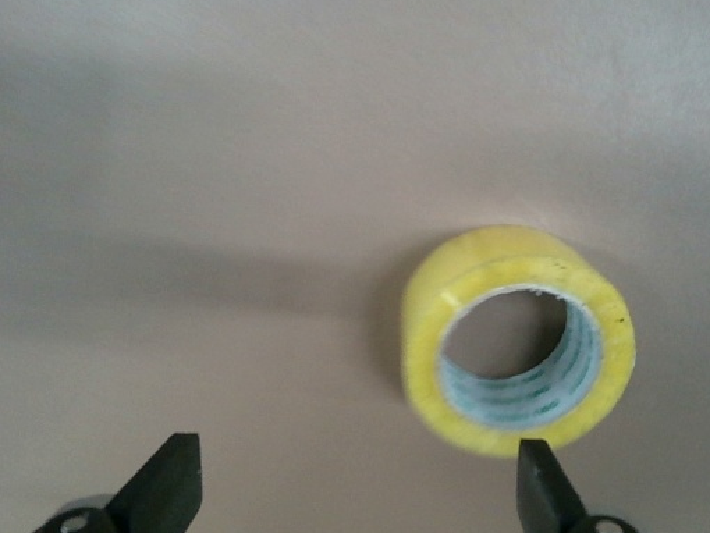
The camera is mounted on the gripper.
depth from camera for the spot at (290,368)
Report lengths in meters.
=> roughly 0.308 m
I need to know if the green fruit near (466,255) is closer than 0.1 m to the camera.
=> not in the image
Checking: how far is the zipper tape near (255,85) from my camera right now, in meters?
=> zipper tape not visible
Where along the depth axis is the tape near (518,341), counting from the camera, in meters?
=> roughly 0.296 m
